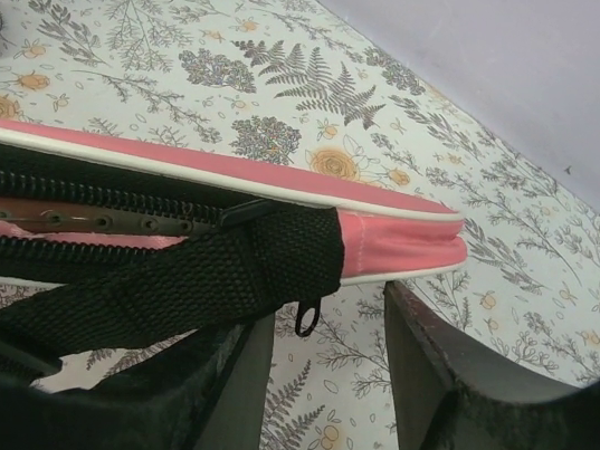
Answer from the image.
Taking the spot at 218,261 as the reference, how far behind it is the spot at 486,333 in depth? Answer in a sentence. Measured from the camera, the spot at 486,333 sits behind the spot at 218,261 by 9.0 inches.
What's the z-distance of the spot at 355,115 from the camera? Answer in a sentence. The spot at 355,115 appears at a camera distance of 17.5 inches.
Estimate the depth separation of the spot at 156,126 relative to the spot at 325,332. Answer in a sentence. The difference in camera distance, the spot at 156,126 minus the spot at 325,332, is 2.9 inches.
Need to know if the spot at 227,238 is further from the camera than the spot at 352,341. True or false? False.
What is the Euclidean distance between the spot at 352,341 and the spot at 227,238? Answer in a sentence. The 3D distance between the spot at 352,341 and the spot at 227,238 comes to 8.7 inches.
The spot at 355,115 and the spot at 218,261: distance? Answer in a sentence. The distance of the spot at 355,115 from the spot at 218,261 is about 14.4 inches.
